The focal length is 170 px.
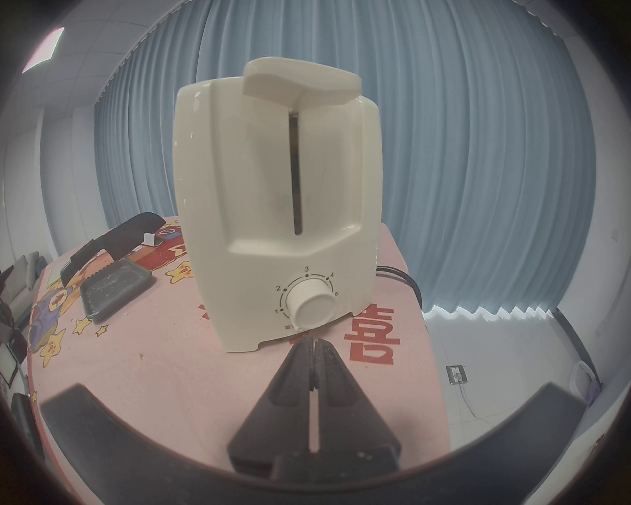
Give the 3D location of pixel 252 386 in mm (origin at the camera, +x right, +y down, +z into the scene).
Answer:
(-39, 83, 85)

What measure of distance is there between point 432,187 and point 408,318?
858 millimetres

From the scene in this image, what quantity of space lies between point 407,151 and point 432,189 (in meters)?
0.225

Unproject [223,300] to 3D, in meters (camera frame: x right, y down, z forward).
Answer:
(-0.051, 0.026, 0.086)

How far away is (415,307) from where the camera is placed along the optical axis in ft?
0.474

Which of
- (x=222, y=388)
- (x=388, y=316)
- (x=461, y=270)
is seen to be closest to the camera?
(x=222, y=388)

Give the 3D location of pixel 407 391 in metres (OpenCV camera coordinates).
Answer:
(0.056, 0.085, 0.078)

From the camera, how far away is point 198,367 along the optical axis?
9.1 cm

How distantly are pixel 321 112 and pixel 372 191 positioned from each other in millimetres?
54

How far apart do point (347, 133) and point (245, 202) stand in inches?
2.56

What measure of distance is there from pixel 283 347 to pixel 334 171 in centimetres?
12.0

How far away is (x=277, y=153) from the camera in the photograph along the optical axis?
0.230 feet

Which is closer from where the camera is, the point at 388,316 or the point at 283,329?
the point at 283,329

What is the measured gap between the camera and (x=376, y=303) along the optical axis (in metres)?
0.153

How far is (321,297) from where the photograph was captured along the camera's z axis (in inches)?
3.61

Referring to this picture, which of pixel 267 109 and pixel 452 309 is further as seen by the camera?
pixel 452 309

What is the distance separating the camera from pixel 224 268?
0.079 m

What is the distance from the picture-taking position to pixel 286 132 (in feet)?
0.224

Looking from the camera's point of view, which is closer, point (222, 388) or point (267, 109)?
point (267, 109)

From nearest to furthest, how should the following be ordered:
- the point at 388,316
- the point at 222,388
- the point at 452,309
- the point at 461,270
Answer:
the point at 222,388 < the point at 388,316 < the point at 461,270 < the point at 452,309

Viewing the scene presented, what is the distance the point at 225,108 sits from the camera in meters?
0.053

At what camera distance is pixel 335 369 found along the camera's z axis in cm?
6.2
